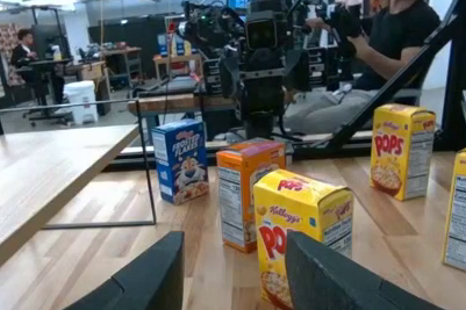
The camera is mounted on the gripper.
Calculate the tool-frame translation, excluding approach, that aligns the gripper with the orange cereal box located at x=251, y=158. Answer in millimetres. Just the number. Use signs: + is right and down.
(+38, +58)
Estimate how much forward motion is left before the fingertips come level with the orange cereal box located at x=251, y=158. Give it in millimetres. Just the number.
298
